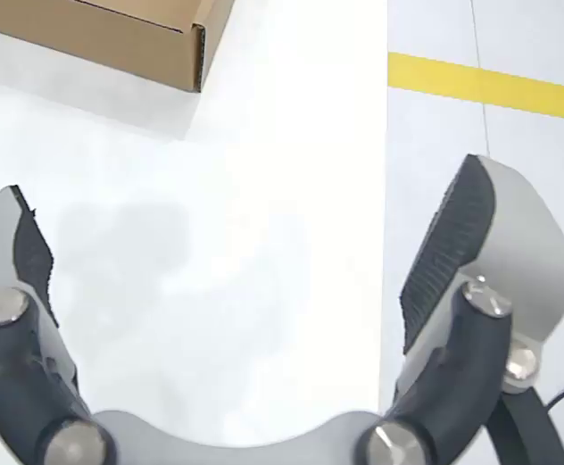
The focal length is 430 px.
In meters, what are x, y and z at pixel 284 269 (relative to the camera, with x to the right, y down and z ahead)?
(0.001, 0.021, 0.255)

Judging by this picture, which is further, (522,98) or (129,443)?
(522,98)

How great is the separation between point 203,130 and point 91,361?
0.139m

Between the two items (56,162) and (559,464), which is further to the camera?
(56,162)

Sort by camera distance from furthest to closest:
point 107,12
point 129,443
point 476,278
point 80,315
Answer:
point 80,315 → point 107,12 → point 476,278 → point 129,443

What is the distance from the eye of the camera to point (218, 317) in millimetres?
249

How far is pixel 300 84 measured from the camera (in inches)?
10.76

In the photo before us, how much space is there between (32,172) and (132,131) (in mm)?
61

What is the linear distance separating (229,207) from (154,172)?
5.0cm

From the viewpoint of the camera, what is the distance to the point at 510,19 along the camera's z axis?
947 mm

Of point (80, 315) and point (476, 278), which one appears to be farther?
point (80, 315)

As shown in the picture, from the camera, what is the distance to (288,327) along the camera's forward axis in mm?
251

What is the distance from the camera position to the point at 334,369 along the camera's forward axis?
0.834ft

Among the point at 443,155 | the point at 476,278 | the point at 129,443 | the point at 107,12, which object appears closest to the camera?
the point at 129,443

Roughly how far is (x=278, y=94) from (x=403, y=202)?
2.107ft

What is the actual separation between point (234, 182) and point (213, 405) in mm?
118

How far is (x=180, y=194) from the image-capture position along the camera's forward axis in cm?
25.2

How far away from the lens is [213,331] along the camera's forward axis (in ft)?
0.814

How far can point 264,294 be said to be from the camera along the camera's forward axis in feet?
0.825

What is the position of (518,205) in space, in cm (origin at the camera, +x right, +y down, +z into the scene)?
(4.9, -0.5, 9.0)

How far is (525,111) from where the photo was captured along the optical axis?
93.3cm

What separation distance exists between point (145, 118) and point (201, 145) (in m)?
0.040

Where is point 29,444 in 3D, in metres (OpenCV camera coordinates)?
(-0.037, 0.031, 0.068)
